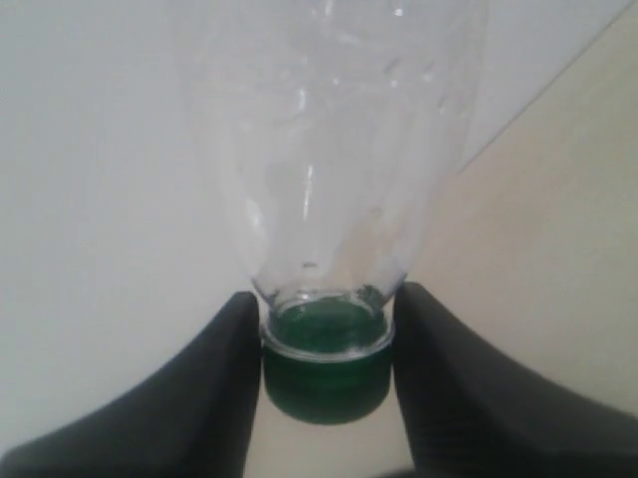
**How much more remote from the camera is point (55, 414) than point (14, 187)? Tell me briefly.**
Relative to the camera, point (55, 414) is deeper than point (14, 187) by 4.5 inches.

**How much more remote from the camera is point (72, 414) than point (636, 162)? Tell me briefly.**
Relative to the camera, point (72, 414) is deeper than point (636, 162) by 4.8 inches.

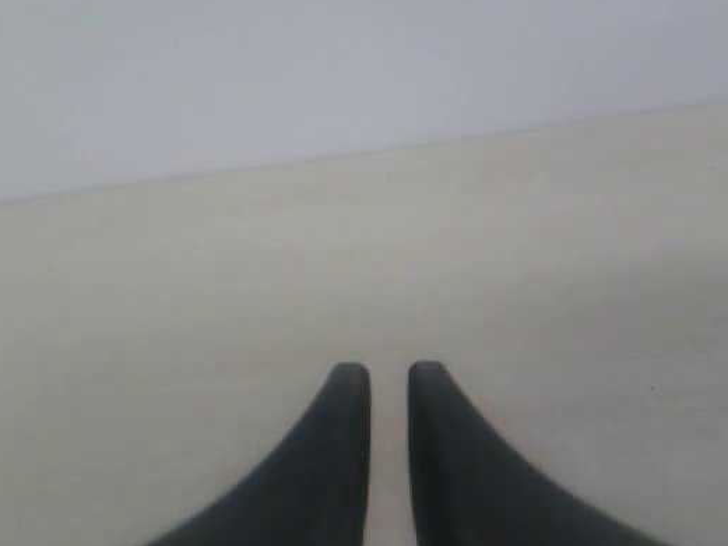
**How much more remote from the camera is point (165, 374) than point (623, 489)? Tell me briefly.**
Relative to the camera, point (165, 374) is deeper than point (623, 489) by 4.8 inches.

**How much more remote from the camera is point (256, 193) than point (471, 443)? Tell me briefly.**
Relative to the camera, point (256, 193) is deeper than point (471, 443) by 21.7 inches.

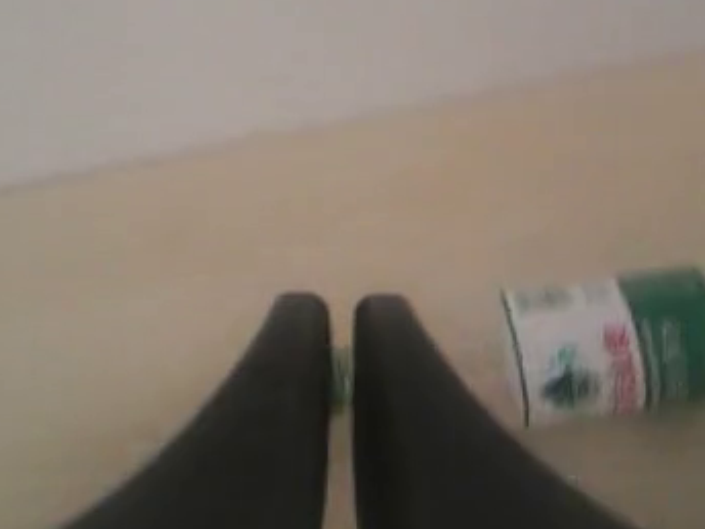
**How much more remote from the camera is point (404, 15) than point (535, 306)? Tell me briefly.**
Relative to the camera, point (404, 15) is deeper than point (535, 306) by 4.1 inches.

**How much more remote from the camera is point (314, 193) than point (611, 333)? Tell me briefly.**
Relative to the camera, point (314, 193) is deeper than point (611, 333) by 6.1 inches.

